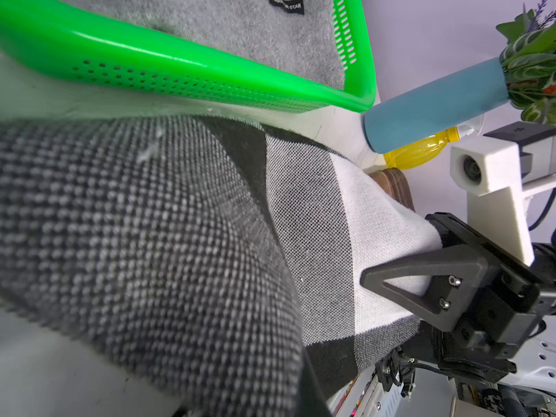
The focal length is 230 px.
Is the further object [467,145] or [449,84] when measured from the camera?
[449,84]

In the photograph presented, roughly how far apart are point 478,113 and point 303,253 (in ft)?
1.426

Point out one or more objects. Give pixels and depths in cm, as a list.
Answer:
- basket (159,55): 10.4 cm

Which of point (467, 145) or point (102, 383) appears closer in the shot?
point (102, 383)

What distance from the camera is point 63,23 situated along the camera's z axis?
8.0 centimetres

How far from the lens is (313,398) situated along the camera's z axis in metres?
0.061

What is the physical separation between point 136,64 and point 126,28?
12 mm

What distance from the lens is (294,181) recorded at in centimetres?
16.9

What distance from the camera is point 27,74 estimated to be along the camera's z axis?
0.141 m

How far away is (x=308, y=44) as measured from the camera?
265mm

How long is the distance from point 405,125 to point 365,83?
0.727ft

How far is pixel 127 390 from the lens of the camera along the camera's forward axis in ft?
0.506

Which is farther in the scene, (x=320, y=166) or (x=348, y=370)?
(x=348, y=370)

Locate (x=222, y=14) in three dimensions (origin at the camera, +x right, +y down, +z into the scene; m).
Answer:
(-0.047, -0.154, 0.194)

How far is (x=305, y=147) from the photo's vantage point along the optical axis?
17.6 centimetres

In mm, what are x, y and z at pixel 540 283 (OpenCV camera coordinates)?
(186, 50, 170)

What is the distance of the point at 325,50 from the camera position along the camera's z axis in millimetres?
269

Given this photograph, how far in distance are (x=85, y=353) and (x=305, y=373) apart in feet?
0.500
